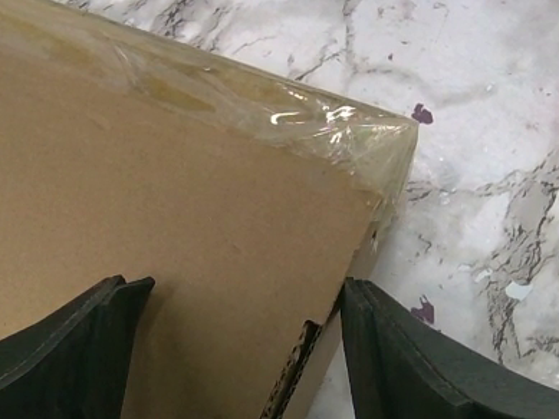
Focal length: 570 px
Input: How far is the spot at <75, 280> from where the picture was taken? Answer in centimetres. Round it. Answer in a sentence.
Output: It's 16 cm away.
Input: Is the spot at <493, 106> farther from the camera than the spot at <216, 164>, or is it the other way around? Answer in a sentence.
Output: The spot at <493, 106> is the farther one.
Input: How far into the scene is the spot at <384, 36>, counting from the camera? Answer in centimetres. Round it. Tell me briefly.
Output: Roughly 24 cm.
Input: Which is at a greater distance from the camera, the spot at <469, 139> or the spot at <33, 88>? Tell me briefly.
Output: The spot at <469, 139>, I'd say.
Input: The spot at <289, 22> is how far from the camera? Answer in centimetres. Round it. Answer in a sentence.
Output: That's 25 cm.
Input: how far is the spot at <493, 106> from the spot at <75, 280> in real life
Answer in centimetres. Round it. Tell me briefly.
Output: 17 cm
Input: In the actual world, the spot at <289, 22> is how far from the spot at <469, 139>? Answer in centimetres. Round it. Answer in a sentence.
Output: They're about 9 cm apart.
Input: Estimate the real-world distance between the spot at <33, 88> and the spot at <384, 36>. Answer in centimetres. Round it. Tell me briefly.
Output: About 14 cm.
